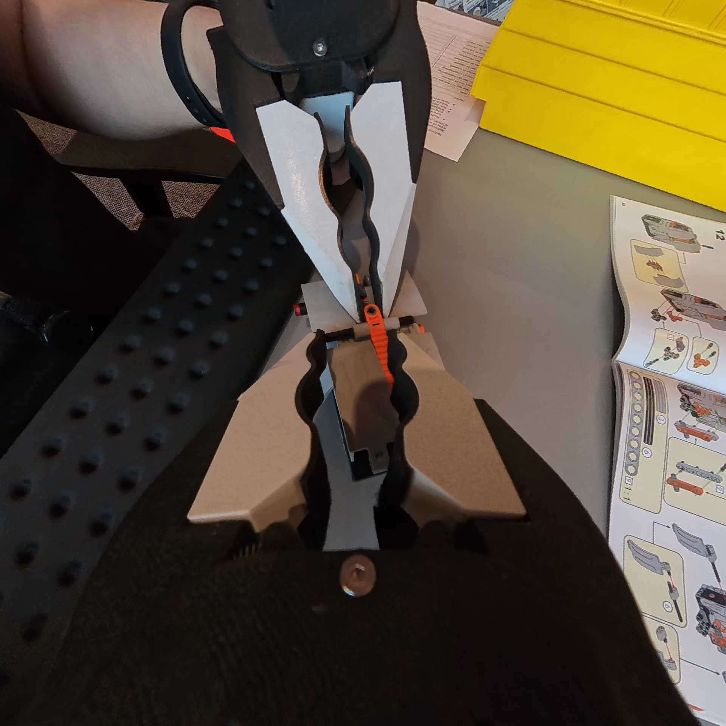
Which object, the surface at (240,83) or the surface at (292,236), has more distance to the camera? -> The surface at (292,236)
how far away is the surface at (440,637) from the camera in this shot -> 4.3 centimetres
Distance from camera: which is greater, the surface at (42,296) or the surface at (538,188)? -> The surface at (538,188)
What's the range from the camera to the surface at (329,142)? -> 16.3 centimetres
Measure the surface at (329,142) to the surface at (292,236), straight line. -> 7.6 centimetres
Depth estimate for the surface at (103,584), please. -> 5.2 centimetres
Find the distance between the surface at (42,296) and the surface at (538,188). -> 40.3 centimetres
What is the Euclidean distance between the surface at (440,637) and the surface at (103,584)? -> 5.7 centimetres
